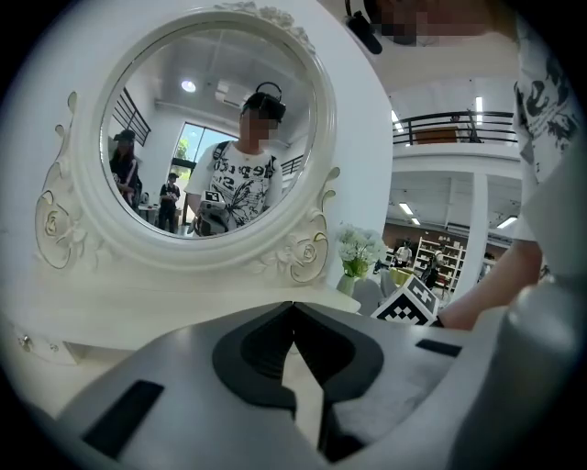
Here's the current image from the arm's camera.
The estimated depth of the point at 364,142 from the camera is 0.45 m.
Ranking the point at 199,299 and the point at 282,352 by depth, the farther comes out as the point at 199,299.
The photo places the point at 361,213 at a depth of 0.52 m.
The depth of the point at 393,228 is 4.45 m.
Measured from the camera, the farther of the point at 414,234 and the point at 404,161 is the point at 414,234.
